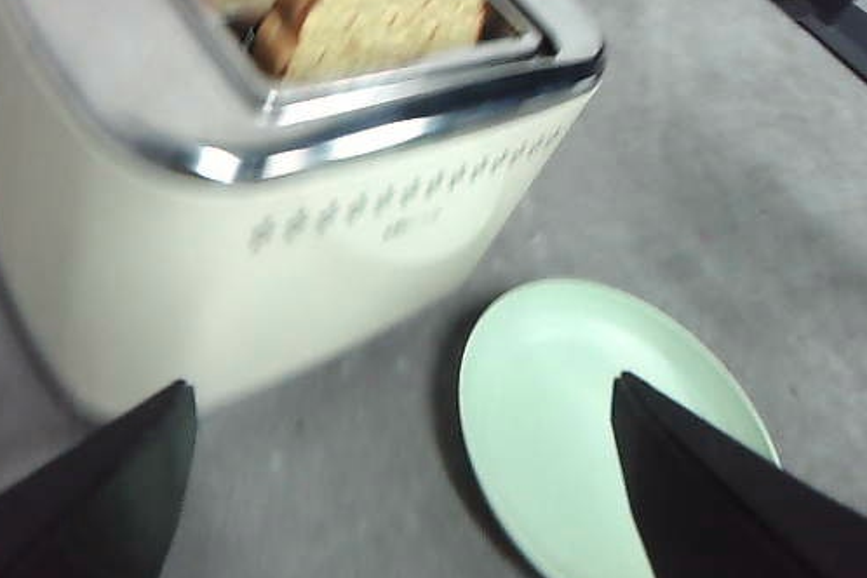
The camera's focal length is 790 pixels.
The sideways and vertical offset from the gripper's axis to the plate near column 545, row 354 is 8cm to the right and 18cm down.
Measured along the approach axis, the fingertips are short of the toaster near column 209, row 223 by 13cm.
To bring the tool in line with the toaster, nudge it left.
